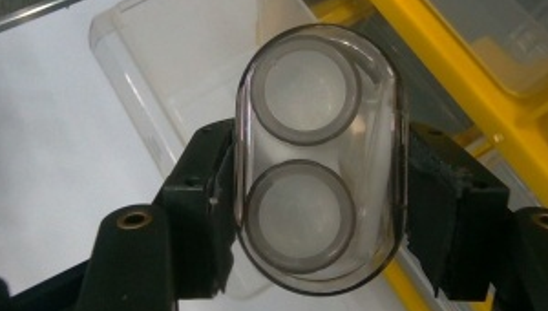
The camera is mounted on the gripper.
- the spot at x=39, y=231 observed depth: 0.319 m
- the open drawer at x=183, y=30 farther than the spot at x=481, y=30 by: 0.072 m
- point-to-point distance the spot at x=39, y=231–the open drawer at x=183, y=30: 0.224 m
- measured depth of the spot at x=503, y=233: 0.072 m
